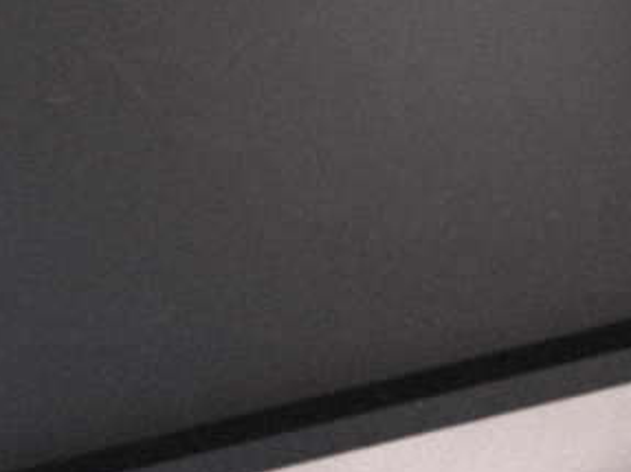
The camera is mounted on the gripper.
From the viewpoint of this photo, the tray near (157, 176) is 17.3 centimeters away.
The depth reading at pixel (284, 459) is 17.1 centimeters.
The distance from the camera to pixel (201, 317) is 17.9 centimeters.
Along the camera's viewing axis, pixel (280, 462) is 17.1 centimeters out.
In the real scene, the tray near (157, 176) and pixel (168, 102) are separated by 1.5 centimeters, point to point.
